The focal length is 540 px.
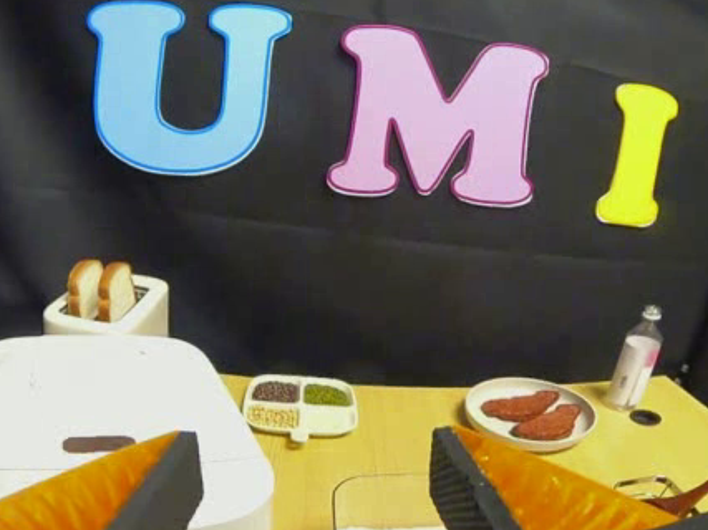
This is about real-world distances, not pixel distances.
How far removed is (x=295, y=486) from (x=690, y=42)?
108.8 centimetres

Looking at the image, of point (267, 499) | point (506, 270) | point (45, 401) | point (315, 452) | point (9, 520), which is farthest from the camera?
point (506, 270)

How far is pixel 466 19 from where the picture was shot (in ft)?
2.514

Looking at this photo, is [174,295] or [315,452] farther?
[174,295]

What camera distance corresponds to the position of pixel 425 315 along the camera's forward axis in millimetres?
913

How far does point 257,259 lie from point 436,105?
408 mm

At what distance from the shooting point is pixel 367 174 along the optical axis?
0.837m

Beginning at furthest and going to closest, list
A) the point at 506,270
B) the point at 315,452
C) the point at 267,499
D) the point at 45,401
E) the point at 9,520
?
the point at 506,270 → the point at 315,452 → the point at 45,401 → the point at 267,499 → the point at 9,520

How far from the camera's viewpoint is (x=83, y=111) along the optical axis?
0.753 meters

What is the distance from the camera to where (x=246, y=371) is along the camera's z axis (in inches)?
35.28

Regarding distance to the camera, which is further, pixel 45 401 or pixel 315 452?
pixel 315 452

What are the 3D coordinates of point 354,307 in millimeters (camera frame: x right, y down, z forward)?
(1, 82, 893)

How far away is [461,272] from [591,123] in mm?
379

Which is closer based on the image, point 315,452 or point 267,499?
point 267,499

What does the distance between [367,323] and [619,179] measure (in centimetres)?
54.6

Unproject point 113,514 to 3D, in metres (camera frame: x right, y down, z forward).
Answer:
(-0.050, 0.065, 0.096)

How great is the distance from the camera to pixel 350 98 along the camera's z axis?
800mm

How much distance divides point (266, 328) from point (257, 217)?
0.705ft

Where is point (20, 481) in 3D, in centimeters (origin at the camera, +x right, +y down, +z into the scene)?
(-21.0, 17.2, 27.2)

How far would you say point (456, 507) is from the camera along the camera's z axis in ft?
0.405

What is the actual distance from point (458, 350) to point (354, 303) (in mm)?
219

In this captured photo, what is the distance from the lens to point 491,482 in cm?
11.7

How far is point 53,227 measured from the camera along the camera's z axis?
0.783 m
